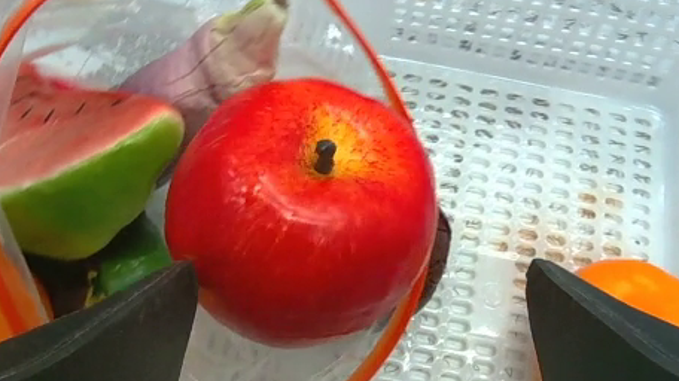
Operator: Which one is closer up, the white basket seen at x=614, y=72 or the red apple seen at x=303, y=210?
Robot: That's the red apple.
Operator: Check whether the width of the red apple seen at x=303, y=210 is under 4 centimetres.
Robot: no
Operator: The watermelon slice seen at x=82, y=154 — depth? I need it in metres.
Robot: Somewhere near 0.166 metres.
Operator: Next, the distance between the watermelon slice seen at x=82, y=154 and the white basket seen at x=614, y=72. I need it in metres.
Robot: Around 0.293 metres.
